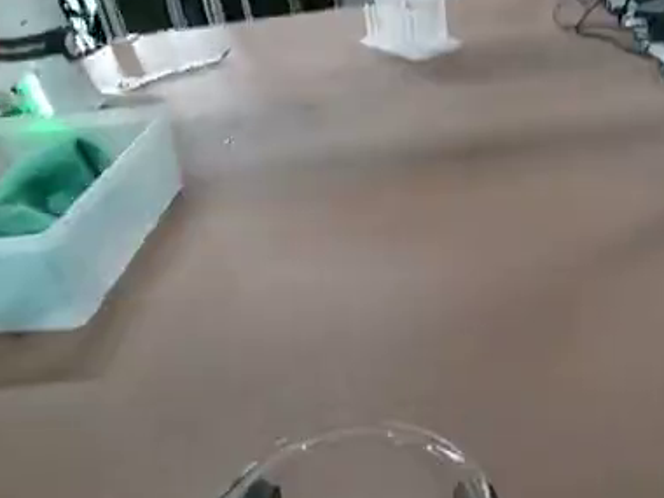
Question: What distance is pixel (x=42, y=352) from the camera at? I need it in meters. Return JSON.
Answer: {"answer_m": 0.611}

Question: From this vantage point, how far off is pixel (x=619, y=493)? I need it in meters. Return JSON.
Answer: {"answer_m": 0.362}

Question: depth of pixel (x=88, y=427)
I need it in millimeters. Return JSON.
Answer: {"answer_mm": 512}

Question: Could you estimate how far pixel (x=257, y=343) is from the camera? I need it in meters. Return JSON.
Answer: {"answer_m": 0.560}

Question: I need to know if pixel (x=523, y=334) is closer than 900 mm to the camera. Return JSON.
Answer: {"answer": true}

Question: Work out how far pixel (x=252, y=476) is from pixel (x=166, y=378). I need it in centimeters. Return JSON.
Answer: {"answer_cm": 41.1}

